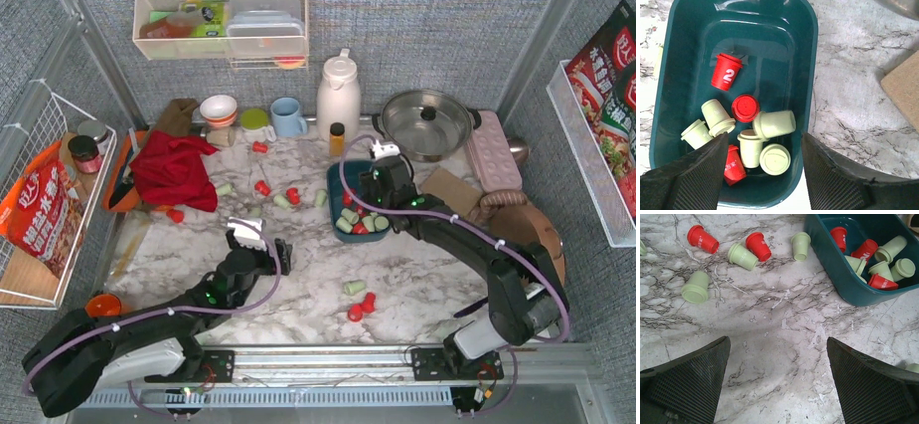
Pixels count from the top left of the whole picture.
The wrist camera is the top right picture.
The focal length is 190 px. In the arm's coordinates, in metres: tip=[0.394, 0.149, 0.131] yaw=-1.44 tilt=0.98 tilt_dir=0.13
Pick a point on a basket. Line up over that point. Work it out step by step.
Basket: pixel (771, 39)
Going straight down, the gripper lands at: (762, 136)
Gap right in the picture ≈ 0.012 m
Gap up in the picture ≈ 0.137 m
Picture right, in the arm's axes = (cos(yaw), sin(yaw)) = (cos(-1.44), sin(-1.44)) = (0.130, -0.991)
Picture up, in the arm's axes = (-sin(yaw), cos(yaw)) = (0.991, 0.130)
Move = gap right × picture right + gap up × picture up = 0.012 × (0.130, -0.991) + 0.137 × (0.991, 0.130) = (0.137, 0.006) m
New position = tip + move = (0.394, 0.149) + (0.137, 0.006) = (0.531, 0.155) m
Length of the move = √(0.137² + 0.006²) = 0.137 m
Lined up to begin with (within 0.02 m)? 0.137 ≥ 0.02, so no
